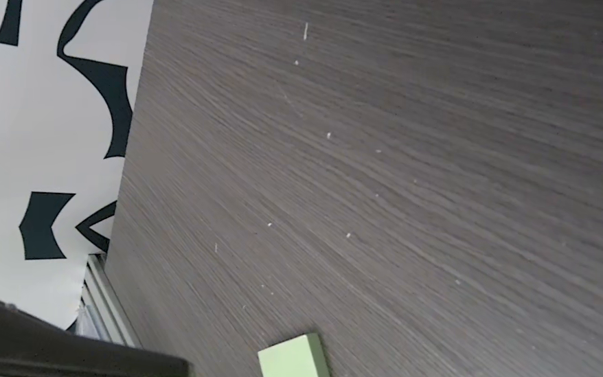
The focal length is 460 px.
Is it the case that the spot at pixel (559, 123) is closer to the camera than the spot at pixel (139, 369)? Write 1 for yes and 0 for no.
0

Depth check: is the spot at pixel (545, 261) in front of the spot at pixel (308, 123) from the camera's point of view? Write 1 for yes and 0 for no.
1

Which one is closer to the lens, the spot at pixel (431, 170) or the spot at pixel (104, 206), in this image?
spot at pixel (431, 170)

Give the depth of the spot at pixel (561, 25) relative to the camera. (Unit: centimeters) Number only.
22

Give me the direct distance from the spot at pixel (308, 123) to the spot at pixel (104, 206). (Unit: centimeters) Number only.
41

